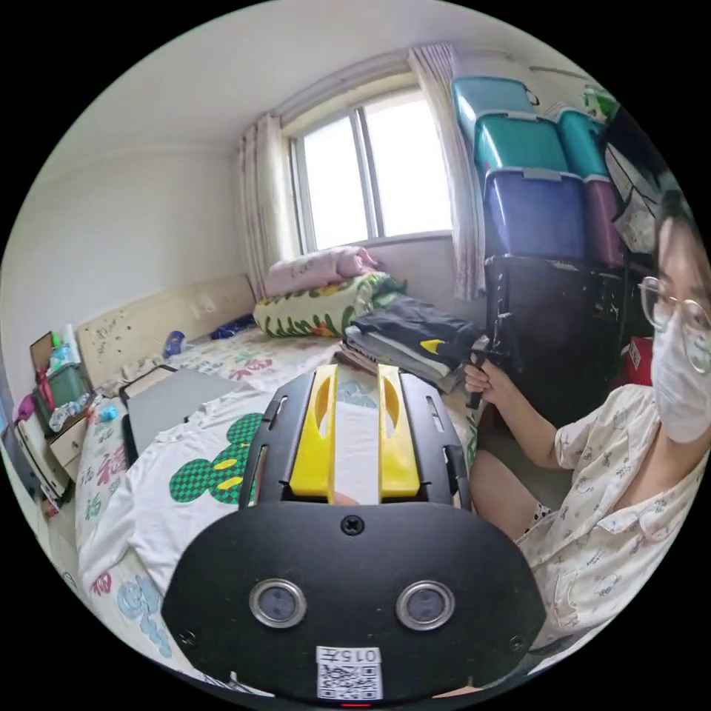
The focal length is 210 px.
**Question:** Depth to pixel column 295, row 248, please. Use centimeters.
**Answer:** 328.4 centimeters

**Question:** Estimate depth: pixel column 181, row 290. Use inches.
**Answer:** 111.4 inches

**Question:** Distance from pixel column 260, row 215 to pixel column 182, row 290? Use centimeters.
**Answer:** 199.3 centimeters

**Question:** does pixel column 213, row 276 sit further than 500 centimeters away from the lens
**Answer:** no

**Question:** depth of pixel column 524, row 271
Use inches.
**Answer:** 42.3 inches

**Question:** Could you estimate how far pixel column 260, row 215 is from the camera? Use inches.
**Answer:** 116.1 inches

